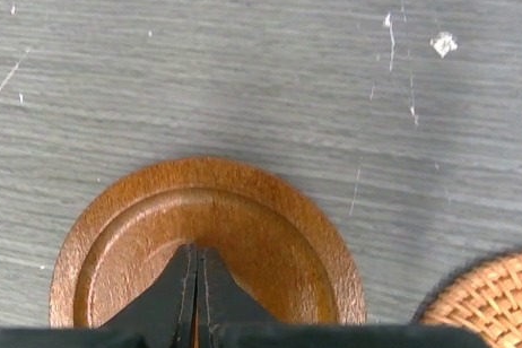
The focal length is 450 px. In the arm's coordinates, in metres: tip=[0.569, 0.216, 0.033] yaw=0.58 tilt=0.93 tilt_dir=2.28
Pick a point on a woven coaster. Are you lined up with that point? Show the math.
Woven coaster: pixel (514, 321)
Going straight down, the gripper lands at: (202, 252)
Error right in the image ≈ 0.100 m
Error up in the image ≈ -0.020 m
Image right, in the arm's axes = (cos(yaw), sin(yaw)) = (cos(0.58), sin(0.58)) = (0.836, 0.548)
Image up, in the arm's axes = (-sin(yaw), cos(yaw)) = (-0.548, 0.836)
Move = error right × image right + error up × image up = 0.100 × (0.836, 0.548) + (-0.020) × (-0.548, 0.836) = (0.095, 0.038) m
New position = tip + move = (0.569, 0.216) + (0.095, 0.038) = (0.664, 0.254) m
Distance to move = √(0.095² + 0.038²) = 0.102 m
Lined up (within 0.02 m)? 0.102 ≥ 0.02, so no
